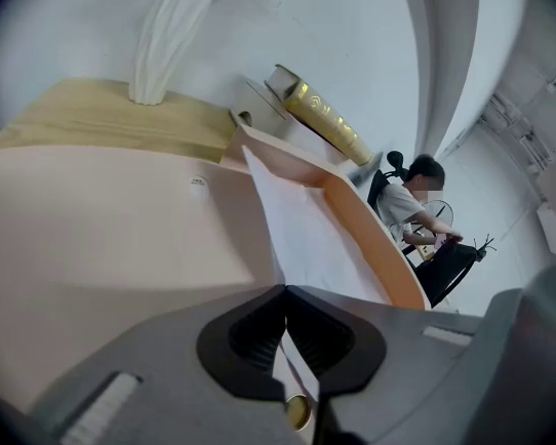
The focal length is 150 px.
range to the surface at (222, 178): 16.0 cm
depth reading for the surface at (422, 135): 92.1 cm
the surface at (323, 83) depth estimate: 31.7 cm
the surface at (300, 102) depth (from camera): 16.1 cm
the surface at (364, 176) z-depth: 105.2 cm
